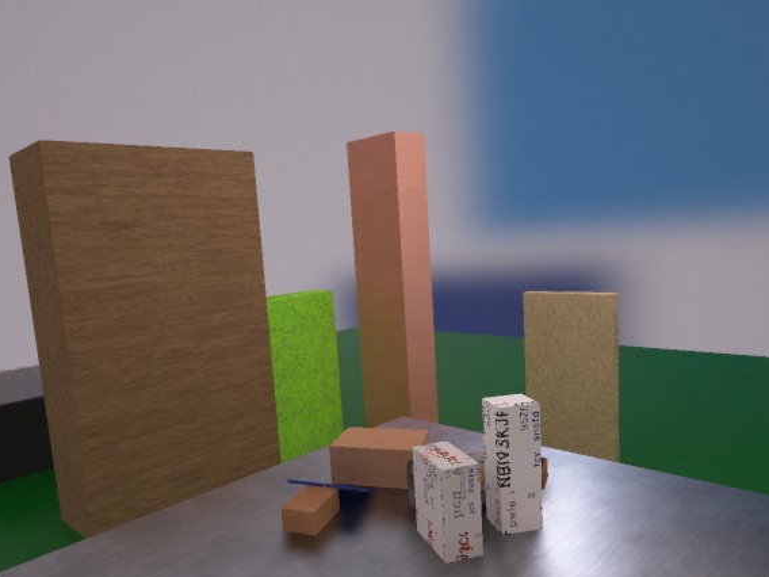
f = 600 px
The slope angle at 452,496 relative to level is 90°.
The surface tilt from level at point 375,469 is 90°.
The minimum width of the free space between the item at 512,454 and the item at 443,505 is 0.042 meters.
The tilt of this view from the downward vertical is 85°.
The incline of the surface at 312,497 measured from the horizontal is 0°.
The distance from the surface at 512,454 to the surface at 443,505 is 0.110 meters.
